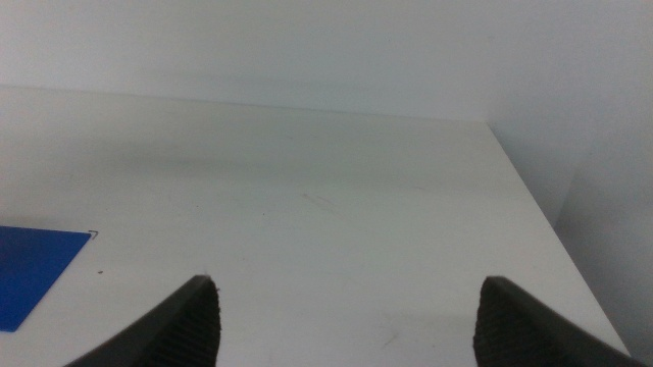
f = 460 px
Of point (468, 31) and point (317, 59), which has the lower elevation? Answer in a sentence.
The one that's lower is point (317, 59).
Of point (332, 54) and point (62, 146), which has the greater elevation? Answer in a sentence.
The one that's higher is point (332, 54).
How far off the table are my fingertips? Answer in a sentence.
The tool tip's height over the table is 15.2 cm.
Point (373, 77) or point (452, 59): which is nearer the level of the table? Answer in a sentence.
The one that's lower is point (373, 77).
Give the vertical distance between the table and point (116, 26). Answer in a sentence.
Measured up from the table, point (116, 26) is at 10.0 cm.
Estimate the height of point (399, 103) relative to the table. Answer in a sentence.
Relative to the table, the height of point (399, 103) is 2.2 cm.
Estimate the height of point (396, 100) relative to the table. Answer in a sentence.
Point (396, 100) is 2.6 cm above the table.
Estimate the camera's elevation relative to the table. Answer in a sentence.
The lens's height over the table is 23.9 cm.
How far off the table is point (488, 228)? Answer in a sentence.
Point (488, 228) is 0.0 cm above the table.
